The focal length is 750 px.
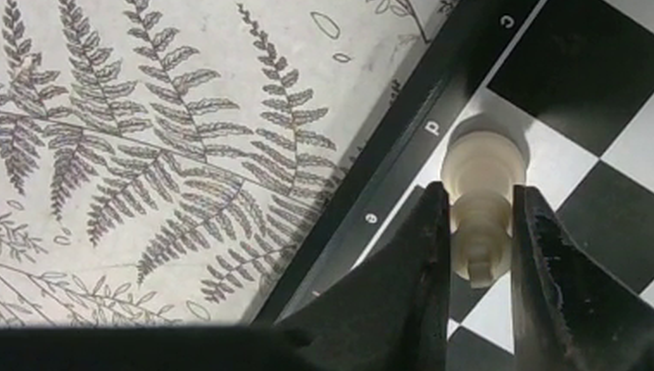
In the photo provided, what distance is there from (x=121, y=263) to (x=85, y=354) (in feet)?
0.72

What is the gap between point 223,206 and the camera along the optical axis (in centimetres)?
22.7

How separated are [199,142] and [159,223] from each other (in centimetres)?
3.3

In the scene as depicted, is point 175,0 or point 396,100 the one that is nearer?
point 396,100

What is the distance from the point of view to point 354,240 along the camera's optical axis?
0.651 feet

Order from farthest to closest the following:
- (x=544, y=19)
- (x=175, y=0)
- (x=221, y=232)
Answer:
(x=221, y=232), (x=175, y=0), (x=544, y=19)

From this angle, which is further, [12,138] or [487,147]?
[12,138]

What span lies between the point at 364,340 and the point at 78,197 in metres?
0.18

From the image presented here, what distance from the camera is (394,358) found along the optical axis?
0.211 ft

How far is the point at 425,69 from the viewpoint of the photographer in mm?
168

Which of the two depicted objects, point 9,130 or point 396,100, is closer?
point 396,100

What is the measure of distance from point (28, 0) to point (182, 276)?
0.09 meters

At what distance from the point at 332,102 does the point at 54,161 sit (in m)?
0.09

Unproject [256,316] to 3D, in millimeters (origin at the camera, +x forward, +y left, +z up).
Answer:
(232, 19, -38)

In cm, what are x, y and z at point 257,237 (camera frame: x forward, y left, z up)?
(22.9, 1.9, -1.5)

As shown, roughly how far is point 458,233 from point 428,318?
61 millimetres

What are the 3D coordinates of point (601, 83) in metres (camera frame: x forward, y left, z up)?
(0.155, -0.060, 0.022)

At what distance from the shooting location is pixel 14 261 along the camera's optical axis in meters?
0.26

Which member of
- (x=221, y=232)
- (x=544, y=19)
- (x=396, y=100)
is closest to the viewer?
(x=544, y=19)

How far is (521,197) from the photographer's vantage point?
129 mm

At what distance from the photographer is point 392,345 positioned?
0.231 ft

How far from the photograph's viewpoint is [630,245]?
17.5cm

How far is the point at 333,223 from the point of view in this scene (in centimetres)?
19.8
